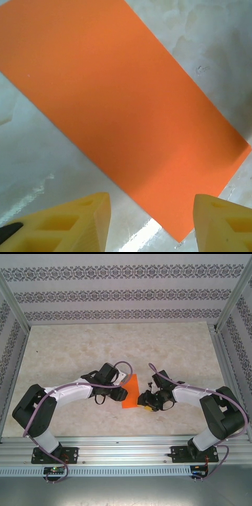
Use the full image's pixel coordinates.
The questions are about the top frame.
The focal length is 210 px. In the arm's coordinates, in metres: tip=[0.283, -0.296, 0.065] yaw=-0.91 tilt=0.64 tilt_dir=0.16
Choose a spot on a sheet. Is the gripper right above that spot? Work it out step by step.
Sheet: at (123, 110)
Spot straight below the gripper: (127, 184)
Offset right in the image ≈ -0.005 m
Offset up in the image ≈ 0.051 m
Image right, in the arm's axes = (cos(yaw), sin(yaw)) = (cos(-0.91), sin(-0.91)) = (0.614, -0.790)
Image up, in the arm's axes = (-sin(yaw), cos(yaw)) = (0.790, 0.614)
Move = offset right · image right + offset up · image up = -0.005 · (0.614, -0.790) + 0.051 · (0.790, 0.614) = (0.037, 0.035) m
Target = tip + move = (0.283, -0.296) + (0.037, 0.035) = (0.320, -0.261) m
Distance to move = √(0.037² + 0.035²) = 0.051 m
Lined up (within 0.02 m)? 0.051 ≥ 0.02, so no
